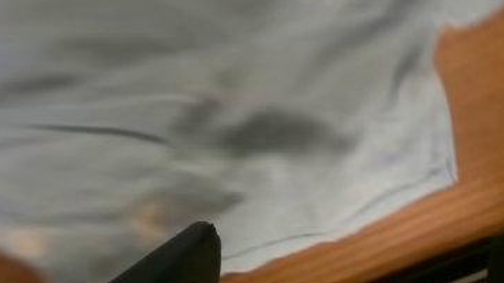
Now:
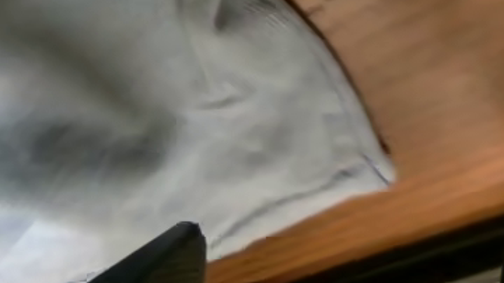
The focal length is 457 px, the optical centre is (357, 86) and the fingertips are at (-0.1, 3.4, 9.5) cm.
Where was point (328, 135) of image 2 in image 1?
[432, 145]
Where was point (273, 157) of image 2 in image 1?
[402, 156]
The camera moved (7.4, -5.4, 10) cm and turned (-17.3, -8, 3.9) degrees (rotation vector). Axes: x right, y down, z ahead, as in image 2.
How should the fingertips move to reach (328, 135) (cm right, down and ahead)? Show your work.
In image 1: (432, 145)
Lens distortion: small
Without the rotation = (432, 145) rotated by (17.3, 8, -3.9) degrees = (500, -2)
Shift in x = 500 − 328 = 172 px
Pixels from centre = 500 − 357 = 143 px
Depth = (focal length × move right − pixels from centre × move ahead) / shift = (457 × 7.4 − 143 × 10) / 172 = (3381.8 − 1430) / 172 = 1951.8 / 172 = 11.3 cm
Right of the camera = (x − centre x) × depth / focal length = (328 − 357) × 11.3 / 457 = -0.7 cm
Down from the camera = (y − centre y) × depth / focal length = (135 − 86) × 11.3 / 457 = 1.2 cm
Offset = (right, down, depth) − fingertips = (-0.7, 1.2, 11.3) − (-0.1, 3.4, 9.5) = (-0.6, -2.2, 1.8) cm
Between the fingers? no
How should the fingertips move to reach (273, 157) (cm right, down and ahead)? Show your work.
In image 1: (402, 156)
Lens distortion: small
Without the rotation = (402, 156) rotated by (17.3, 8, -3.9) degrees = (468, 11)
Shift in x = 468 − 273 = 195 px
Pixels from centre = 468 − 357 = 111 px
Depth = (focal length × move right − pixels from centre × move ahead) / shift = (457 × 7.4 − 111 × 10) / 195 = (3381.8 − 1110) / 195 = 2271.8 / 195 = 11.7 cm
Right of the camera = (x − centre x) × depth / focal length = (273 − 357) × 11.7 / 457 = -2.2 cm
Down from the camera = (y − centre y) × depth / focal length = (157 − 86) × 11.7 / 457 = 1.8 cm
Offset = (right, down, depth) − fingertips = (-2.2, 1.8, 11.7) − (-0.1, 3.4, 9.5) = (-2.1, -1.6, 2.2) cm
Between the fingers? no
